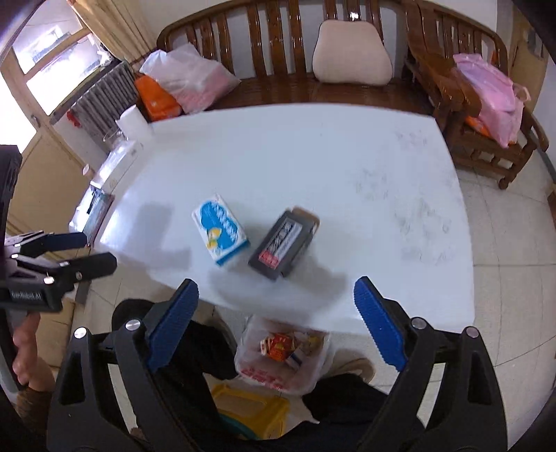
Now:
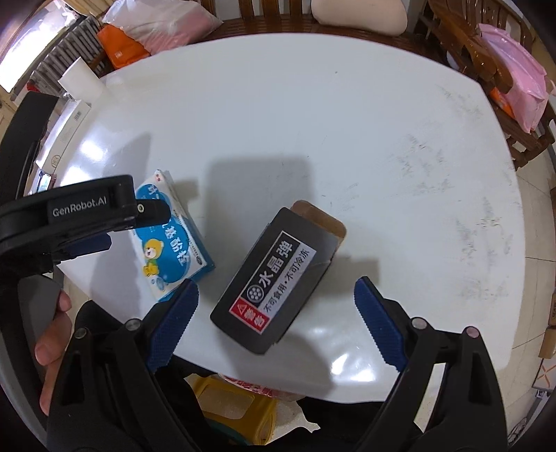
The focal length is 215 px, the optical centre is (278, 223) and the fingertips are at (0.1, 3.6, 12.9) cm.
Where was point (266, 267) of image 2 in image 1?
[278, 235]
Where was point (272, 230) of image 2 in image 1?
[281, 218]
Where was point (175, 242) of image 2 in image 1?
[229, 229]
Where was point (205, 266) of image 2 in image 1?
[246, 240]
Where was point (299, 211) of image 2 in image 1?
[295, 211]
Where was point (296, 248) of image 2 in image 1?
[293, 225]
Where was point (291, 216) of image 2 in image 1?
[291, 213]
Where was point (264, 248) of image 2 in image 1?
[277, 226]
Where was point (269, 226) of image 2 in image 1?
[280, 216]
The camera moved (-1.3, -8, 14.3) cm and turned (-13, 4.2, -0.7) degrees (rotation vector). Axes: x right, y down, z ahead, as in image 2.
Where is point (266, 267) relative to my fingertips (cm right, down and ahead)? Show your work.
In image 1: (278, 235)
Lens distortion: small
With the camera's turn undone = (278, 235) rotated by (13, -4.2, 0.7) degrees = (262, 186)
Disparity in y = 186 - 267 = -81 px
Pixels from centre = 186 - 223 = -37 px
Depth = (focal length * move down - pixels from centre * move ahead) / disparity = (215 * (-8) - (-37) * 14.3) / (-81) = (-1720 - (-529.1)) / (-81) = -1190.9 / (-81) = 14.7 cm
Right of the camera = (x - centre x) * depth / focal length = (266 - 278) * 14.7 / 215 = -0.8 cm
Down from the camera = (y - centre y) * depth / focal length = (267 - 223) * 14.7 / 215 = 3.0 cm
From the fingertips = (right, down, depth) - fingertips = (-0.8, 3.0, 14.7) - (0.1, 3.6, 12.9) = (-0.9, -0.6, 1.8) cm
Would closing now pinch that exact spot? no
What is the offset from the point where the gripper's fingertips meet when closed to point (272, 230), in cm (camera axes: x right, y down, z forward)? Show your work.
In image 1: (281, 218)
Lens distortion: small
With the camera's turn undone = (281, 218) rotated by (13, -4.2, 0.7) degrees = (265, 168)
Disparity in y = 168 - 230 = -62 px
Pixels from centre = 168 - 223 = -55 px
Depth = (focal length * move down - pixels from centre * move ahead) / disparity = (215 * (-8) - (-55) * 14.3) / (-62) = (-1720 - (-786.5)) / (-62) = -933.5 / (-62) = 15.1 cm
Right of the camera = (x - centre x) * depth / focal length = (272 - 278) * 15.1 / 215 = -0.4 cm
Down from the camera = (y - centre y) * depth / focal length = (230 - 223) * 15.1 / 215 = 0.5 cm
From the fingertips = (right, down, depth) - fingertips = (-0.4, 0.5, 15.1) - (0.1, 3.6, 12.9) = (-0.5, -3.1, 2.2) cm
Would closing now pinch that exact spot? no
